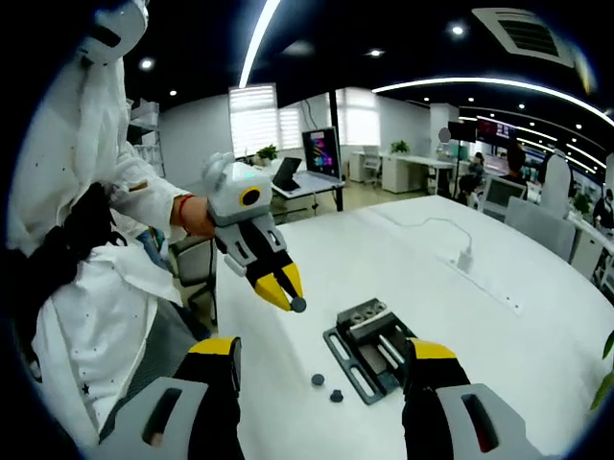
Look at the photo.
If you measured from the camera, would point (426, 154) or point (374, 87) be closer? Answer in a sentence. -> Point (374, 87) is closer.
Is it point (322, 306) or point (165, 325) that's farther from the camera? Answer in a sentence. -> Point (322, 306) is the more distant one.
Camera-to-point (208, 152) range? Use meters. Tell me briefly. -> Around 3.48 meters.
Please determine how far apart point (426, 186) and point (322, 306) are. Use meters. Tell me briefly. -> Roughly 4.30 meters in a straight line.
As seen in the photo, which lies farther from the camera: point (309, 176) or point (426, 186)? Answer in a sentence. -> Point (426, 186) lies farther out.
